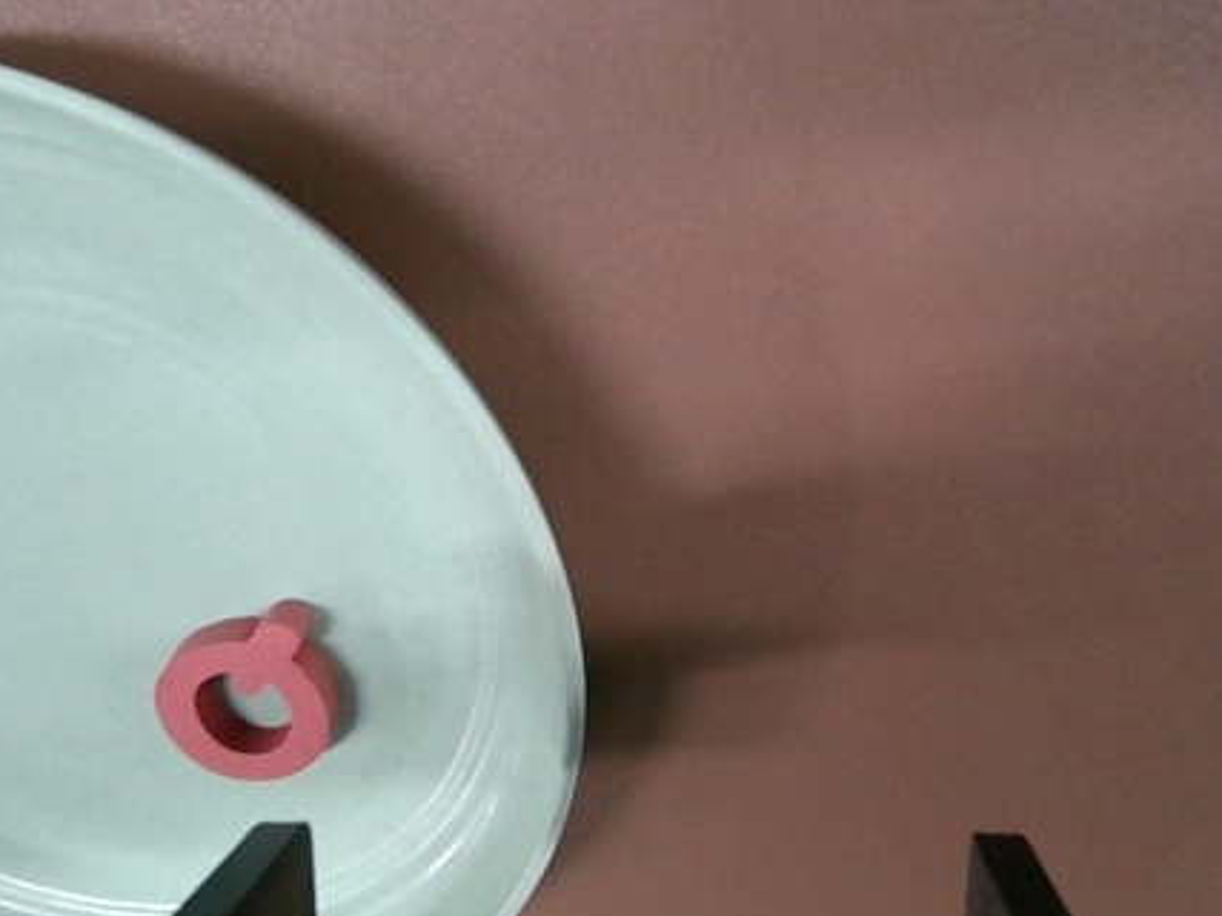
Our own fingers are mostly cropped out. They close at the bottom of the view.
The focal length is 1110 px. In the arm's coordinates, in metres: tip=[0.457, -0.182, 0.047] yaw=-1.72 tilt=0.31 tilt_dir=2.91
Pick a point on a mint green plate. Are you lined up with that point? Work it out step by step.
Mint green plate: at (18, 399)
Going straight down, the gripper lands at: (665, 674)
Error right in the image ≈ -0.111 m
Error up in the image ≈ 0.060 m
Image right, in the arm's axes = (cos(yaw), sin(yaw)) = (cos(-1.72), sin(-1.72)) = (-0.149, -0.989)
Image up, in the arm's axes = (-sin(yaw), cos(yaw)) = (0.989, -0.149)
Move = error right × image right + error up × image up = -0.111 × (-0.149, -0.989) + 0.060 × (0.989, -0.149) = (0.076, 0.101) m
Goal = tip + move = (0.457, -0.182) + (0.076, 0.101) = (0.533, -0.081) m
Length of the move = √(0.076² + 0.101²) = 0.126 m
Lined up (within 0.02 m)? 0.126 ≥ 0.02, so no
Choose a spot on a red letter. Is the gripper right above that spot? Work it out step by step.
Red letter: at (247, 697)
Going straight down, the gripper lands at: (665, 674)
Error right in the image ≈ -0.080 m
Error up in the image ≈ 0.000 m
Image right, in the arm's axes = (cos(yaw), sin(yaw)) = (cos(-1.72), sin(-1.72)) = (-0.149, -0.989)
Image up, in the arm's axes = (-sin(yaw), cos(yaw)) = (0.989, -0.149)
Move = error right × image right + error up × image up = -0.080 × (-0.149, -0.989) + 0.000 × (0.989, -0.149) = (0.012, 0.079) m
Goal = tip + move = (0.457, -0.182) + (0.012, 0.079) = (0.469, -0.103) m
Length of the move = √(0.012² + 0.079²) = 0.080 m
Lined up (within 0.02 m)? 0.080 ≥ 0.02, so no
